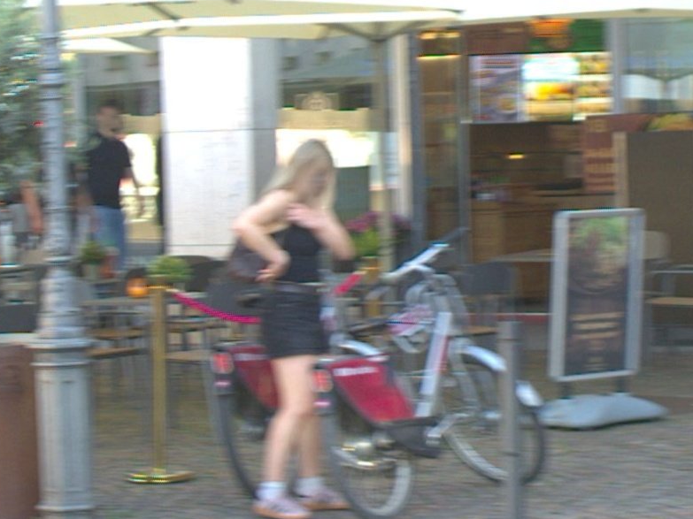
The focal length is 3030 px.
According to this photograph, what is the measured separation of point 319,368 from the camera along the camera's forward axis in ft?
41.5

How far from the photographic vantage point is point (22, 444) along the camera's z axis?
12.5 meters

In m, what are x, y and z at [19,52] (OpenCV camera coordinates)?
(-1.34, -0.84, 12.40)

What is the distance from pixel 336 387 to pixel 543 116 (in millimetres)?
23340

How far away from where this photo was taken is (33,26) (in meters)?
12.4

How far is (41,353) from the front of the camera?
12.5 meters

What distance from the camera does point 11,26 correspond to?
40.6 ft

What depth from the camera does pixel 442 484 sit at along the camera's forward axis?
42.2 ft

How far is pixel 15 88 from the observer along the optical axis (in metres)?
12.4

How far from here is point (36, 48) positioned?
12533 mm

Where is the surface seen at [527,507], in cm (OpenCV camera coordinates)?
(75, 103, 1276)

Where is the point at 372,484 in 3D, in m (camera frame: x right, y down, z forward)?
(0.10, 0.90, 12.21)

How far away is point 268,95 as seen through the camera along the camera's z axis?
2272 centimetres
